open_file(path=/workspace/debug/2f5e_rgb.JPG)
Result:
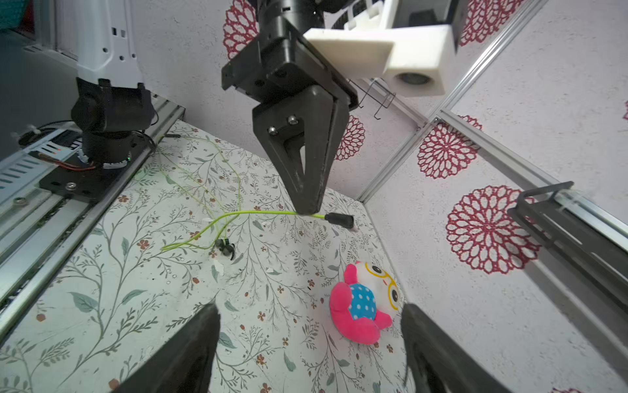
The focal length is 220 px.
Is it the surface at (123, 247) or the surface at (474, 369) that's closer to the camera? the surface at (474, 369)
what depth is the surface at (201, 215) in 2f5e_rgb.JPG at 44.7 cm
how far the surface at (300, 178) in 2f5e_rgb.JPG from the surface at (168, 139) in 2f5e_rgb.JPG 51.7 cm
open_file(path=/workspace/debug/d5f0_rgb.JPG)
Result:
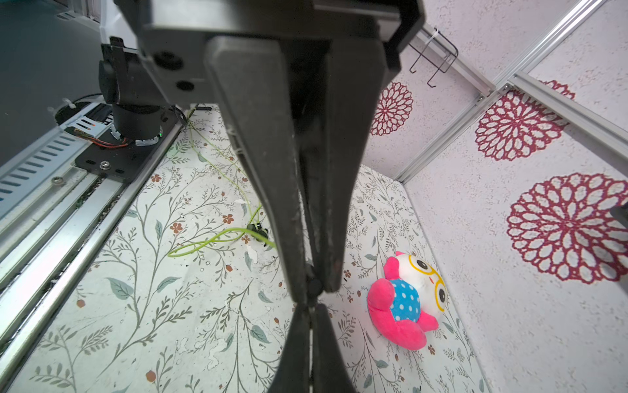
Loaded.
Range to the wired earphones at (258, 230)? 39.4 cm
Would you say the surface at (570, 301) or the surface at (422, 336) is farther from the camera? the surface at (570, 301)
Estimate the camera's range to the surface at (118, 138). 35.6 cm
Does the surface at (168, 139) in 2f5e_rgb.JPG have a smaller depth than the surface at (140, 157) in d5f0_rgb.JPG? nope
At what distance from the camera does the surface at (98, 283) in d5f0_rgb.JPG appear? 25.4 cm
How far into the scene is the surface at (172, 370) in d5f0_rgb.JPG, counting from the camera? 24.1 cm
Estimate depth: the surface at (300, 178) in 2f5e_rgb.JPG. 17.8 cm
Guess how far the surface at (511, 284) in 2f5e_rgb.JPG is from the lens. 48.9 cm
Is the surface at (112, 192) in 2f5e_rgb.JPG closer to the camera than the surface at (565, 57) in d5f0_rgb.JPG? yep
